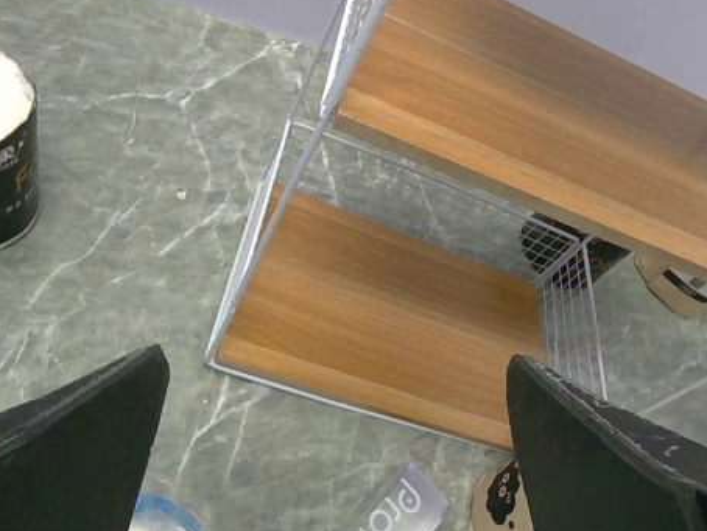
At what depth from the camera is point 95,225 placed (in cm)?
47.4

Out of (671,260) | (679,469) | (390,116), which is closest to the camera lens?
(679,469)

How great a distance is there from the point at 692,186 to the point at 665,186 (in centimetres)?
2.5

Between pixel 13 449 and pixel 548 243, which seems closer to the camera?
pixel 13 449

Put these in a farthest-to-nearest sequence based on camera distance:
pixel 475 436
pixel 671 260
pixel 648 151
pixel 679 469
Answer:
pixel 475 436 > pixel 648 151 > pixel 671 260 > pixel 679 469

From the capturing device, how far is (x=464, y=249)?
24.81 inches

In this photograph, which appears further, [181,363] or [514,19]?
[181,363]

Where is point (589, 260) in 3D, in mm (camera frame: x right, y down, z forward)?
(241, -4, 620)

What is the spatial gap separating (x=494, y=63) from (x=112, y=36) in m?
0.423

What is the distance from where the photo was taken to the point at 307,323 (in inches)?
19.02

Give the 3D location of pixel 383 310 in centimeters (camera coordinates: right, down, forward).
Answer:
(2.6, 3.9, 52.3)

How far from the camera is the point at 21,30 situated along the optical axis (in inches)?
22.07

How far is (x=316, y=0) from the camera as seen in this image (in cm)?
70.2

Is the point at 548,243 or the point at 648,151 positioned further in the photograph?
the point at 548,243

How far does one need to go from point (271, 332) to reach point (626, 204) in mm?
267

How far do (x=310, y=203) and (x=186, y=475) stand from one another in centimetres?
27.0

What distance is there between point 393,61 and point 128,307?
0.873 feet

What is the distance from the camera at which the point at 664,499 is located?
0.233 feet

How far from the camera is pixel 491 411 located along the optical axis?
0.506 metres

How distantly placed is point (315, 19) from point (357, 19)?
460 millimetres

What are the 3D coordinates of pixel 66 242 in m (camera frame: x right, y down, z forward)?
(-0.214, -0.017, 0.455)

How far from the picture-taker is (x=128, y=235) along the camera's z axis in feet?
1.575

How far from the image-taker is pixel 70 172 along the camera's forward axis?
1.617 feet
